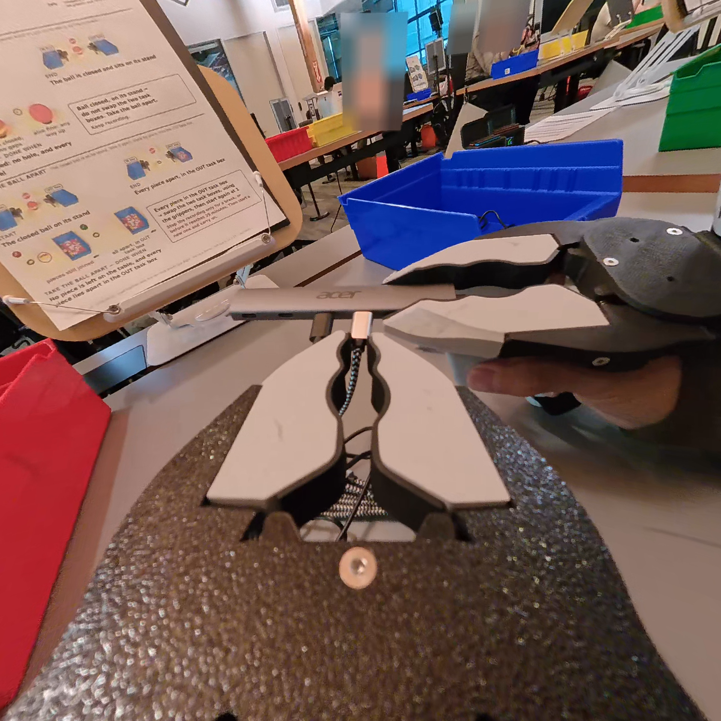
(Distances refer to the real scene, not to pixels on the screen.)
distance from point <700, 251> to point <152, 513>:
221 millimetres.
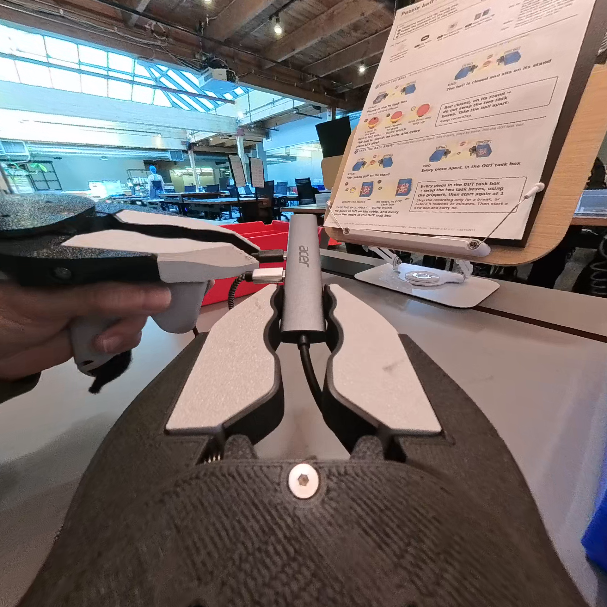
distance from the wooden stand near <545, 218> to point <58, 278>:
430 millimetres.
